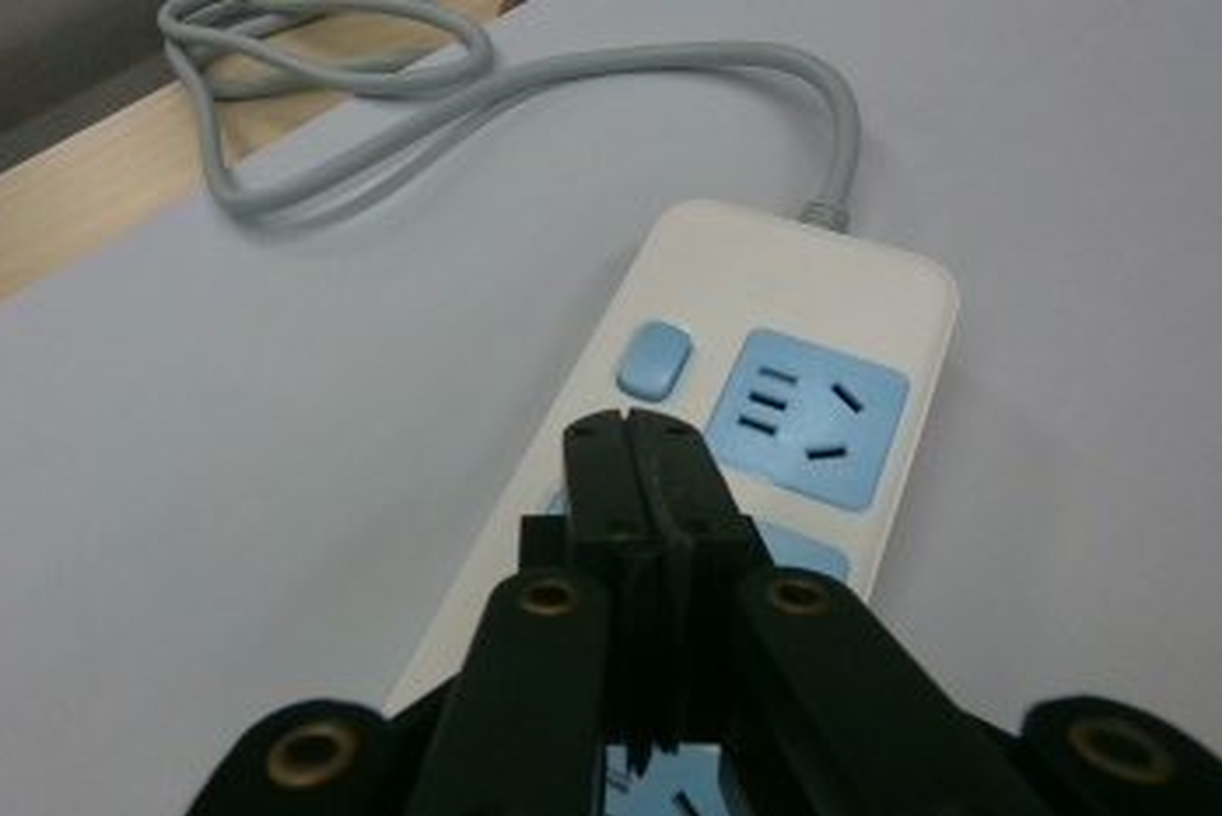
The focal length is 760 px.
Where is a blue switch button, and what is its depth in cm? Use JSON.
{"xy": [653, 362], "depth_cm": 16.4}
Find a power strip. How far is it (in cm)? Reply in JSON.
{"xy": [803, 316], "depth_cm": 16.7}
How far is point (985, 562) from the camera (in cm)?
16.6
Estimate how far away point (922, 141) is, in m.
0.23
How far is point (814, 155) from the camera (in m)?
0.23
